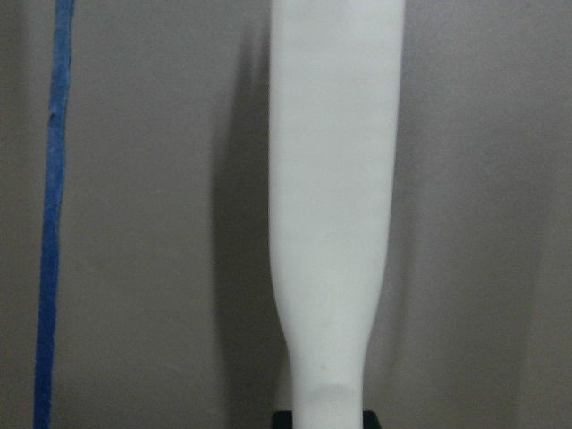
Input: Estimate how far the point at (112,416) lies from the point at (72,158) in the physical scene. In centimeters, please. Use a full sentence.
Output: The segment joining the point at (72,158) and the point at (112,416) has a length of 14.3 cm.
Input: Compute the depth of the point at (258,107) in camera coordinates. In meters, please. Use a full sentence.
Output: The point at (258,107) has a depth from the camera of 0.214 m.
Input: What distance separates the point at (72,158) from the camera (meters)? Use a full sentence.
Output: The distance from the camera to the point at (72,158) is 0.217 m.
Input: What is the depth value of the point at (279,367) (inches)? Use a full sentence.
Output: The point at (279,367) sits 8.9 in from the camera.
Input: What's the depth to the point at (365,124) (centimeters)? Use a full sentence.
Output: The point at (365,124) has a depth from the camera of 9.1 cm.
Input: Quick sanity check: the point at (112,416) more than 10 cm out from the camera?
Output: Yes
